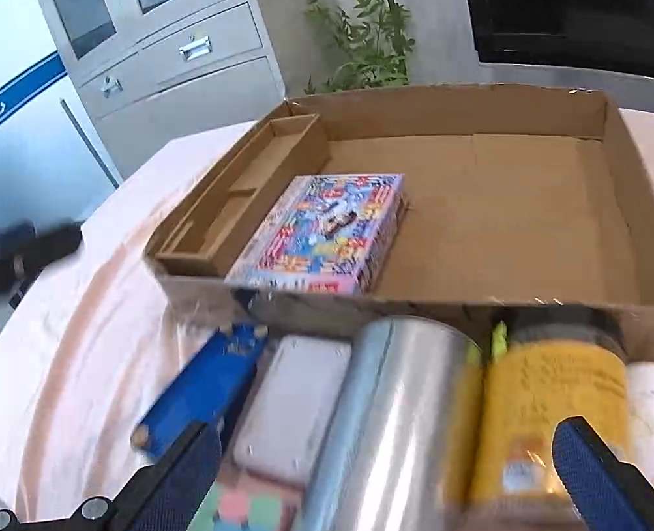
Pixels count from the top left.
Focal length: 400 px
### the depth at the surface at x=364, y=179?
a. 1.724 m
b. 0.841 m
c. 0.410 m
c

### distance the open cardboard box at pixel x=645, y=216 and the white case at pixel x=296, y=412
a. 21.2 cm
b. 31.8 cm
b

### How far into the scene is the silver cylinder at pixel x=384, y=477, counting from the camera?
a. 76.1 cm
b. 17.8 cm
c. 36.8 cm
b

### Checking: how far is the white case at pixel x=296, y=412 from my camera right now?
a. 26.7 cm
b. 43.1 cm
a

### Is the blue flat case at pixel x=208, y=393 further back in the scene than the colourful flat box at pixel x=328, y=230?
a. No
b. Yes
a

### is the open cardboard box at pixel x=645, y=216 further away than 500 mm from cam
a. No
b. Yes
a

